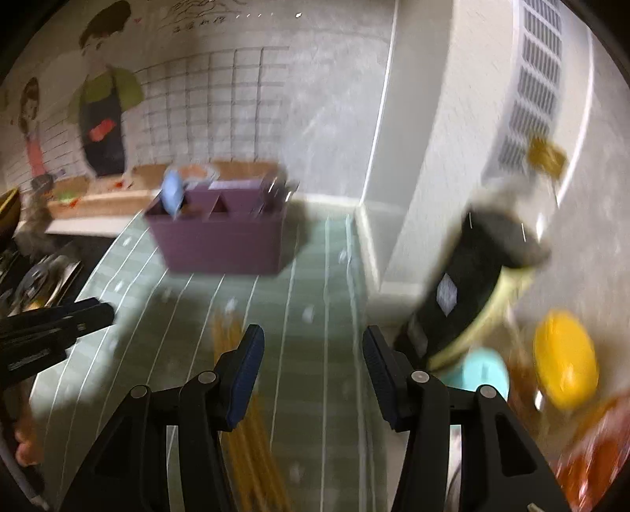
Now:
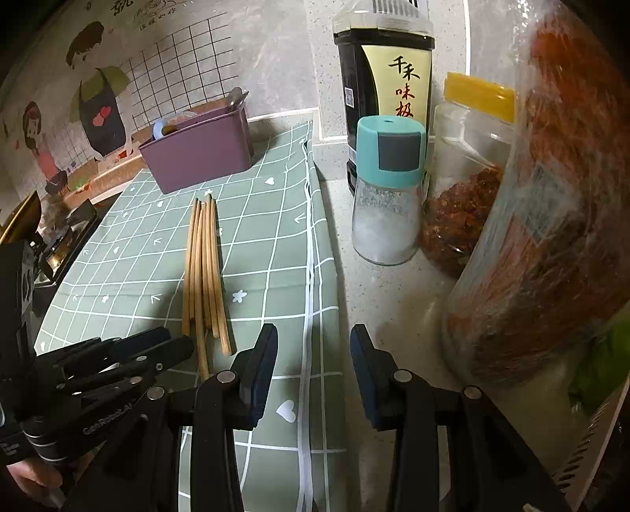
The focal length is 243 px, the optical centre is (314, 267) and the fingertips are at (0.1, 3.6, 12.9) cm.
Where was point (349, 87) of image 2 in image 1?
[455, 284]
